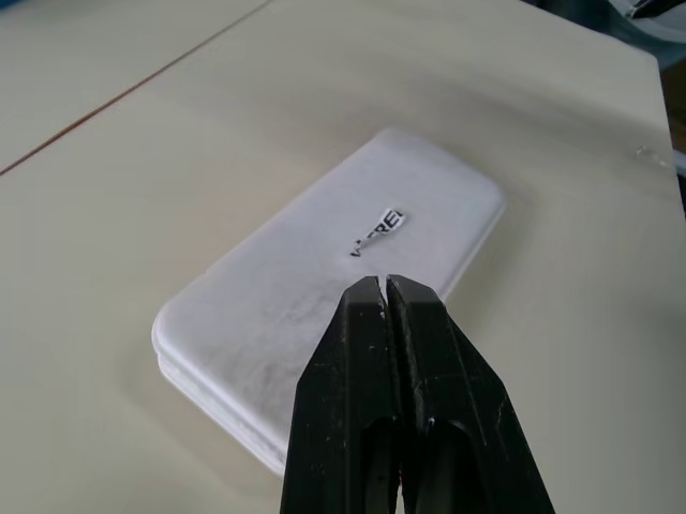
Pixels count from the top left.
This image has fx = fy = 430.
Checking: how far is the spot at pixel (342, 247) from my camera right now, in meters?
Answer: 0.199 meters
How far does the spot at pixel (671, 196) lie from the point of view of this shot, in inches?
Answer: 13.5 inches
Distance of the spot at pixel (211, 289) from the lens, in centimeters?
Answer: 17.1 centimeters
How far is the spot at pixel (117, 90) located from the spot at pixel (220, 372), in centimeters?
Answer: 21.4 centimeters
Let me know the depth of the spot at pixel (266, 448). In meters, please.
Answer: 0.150 meters
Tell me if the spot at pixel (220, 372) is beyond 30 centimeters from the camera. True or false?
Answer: False
